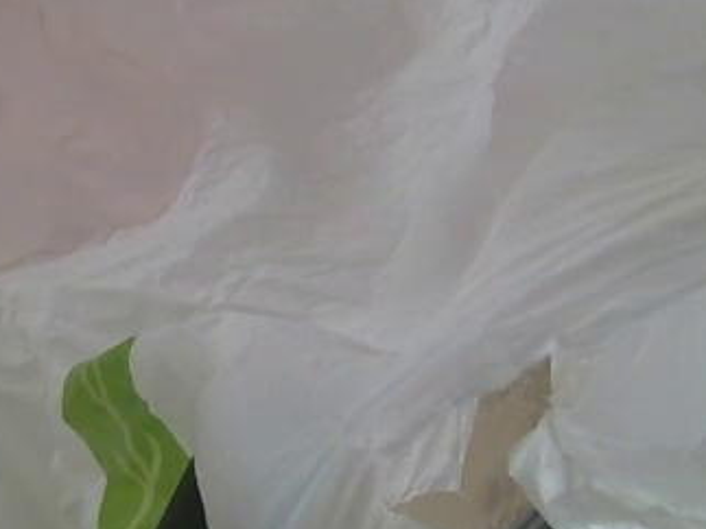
**Question:** Work out how far the spot at (477, 523) is from the camera's viewpoint.
**Answer:** roughly 0.596 metres

**Question:** Give the depth of the spot at (38, 18) relative to the camera.
**Answer:** roughly 0.208 metres

**Question:** Quick one: depth of the spot at (79, 40)?
**Answer:** roughly 0.210 metres

**Question:** Depth estimate for the spot at (53, 7), please.
**Answer:** roughly 0.208 metres

**Question:** What is the distance between the camera and the spot at (427, 516)?
**Answer:** roughly 0.533 metres

**Question:** camera to the spot at (460, 497) distance pls
**Answer:** roughly 0.572 metres

